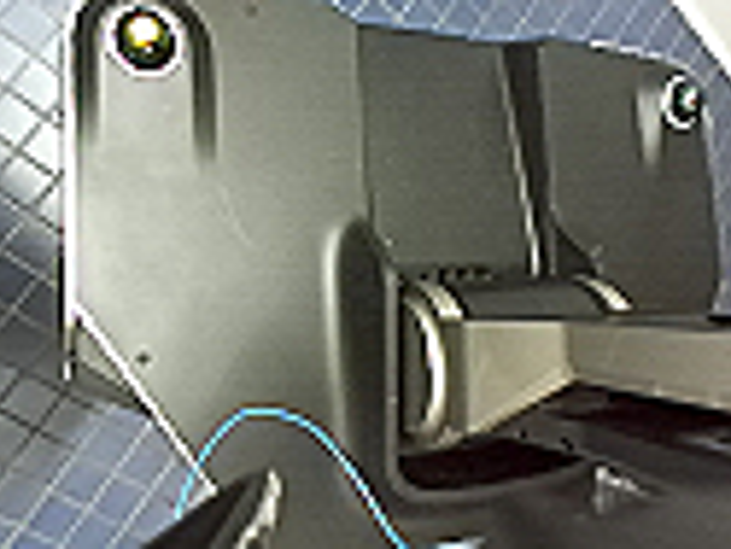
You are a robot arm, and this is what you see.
depth of the spot at pixel (32, 248)
A) 0.127 metres
B) 0.607 metres
C) 0.278 metres
D) 1.326 metres
B)
Compare the depth of the spot at pixel (353, 417) and the spot at pixel (587, 148); which is closer to the camera?
A) the spot at pixel (587, 148)
B) the spot at pixel (353, 417)
B)
Please tell me whether the spot at pixel (266, 108) or the spot at pixel (605, 201) is farther from the camera.
A) the spot at pixel (266, 108)
B) the spot at pixel (605, 201)
B)
Under 0.97 metres from the camera, the spot at pixel (383, 341)?
A) Yes
B) No
A)
